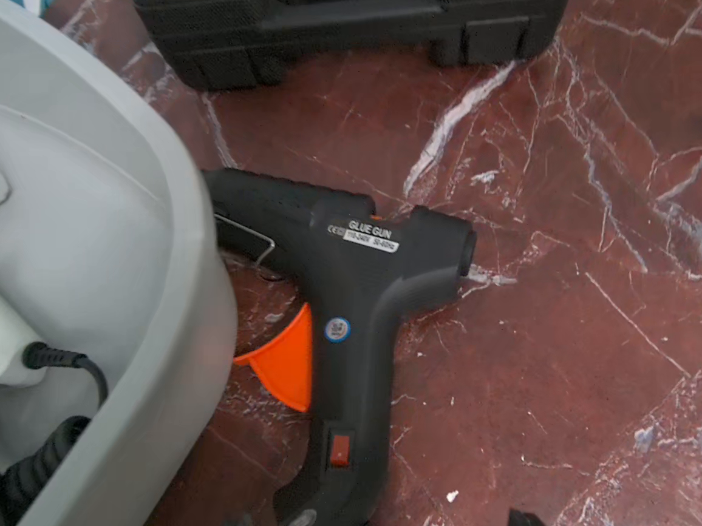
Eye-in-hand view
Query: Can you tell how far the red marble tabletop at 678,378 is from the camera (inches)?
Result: 6.7
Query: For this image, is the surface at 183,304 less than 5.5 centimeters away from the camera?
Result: no
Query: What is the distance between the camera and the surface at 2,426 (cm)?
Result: 20.5
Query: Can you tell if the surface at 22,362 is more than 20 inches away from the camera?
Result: no
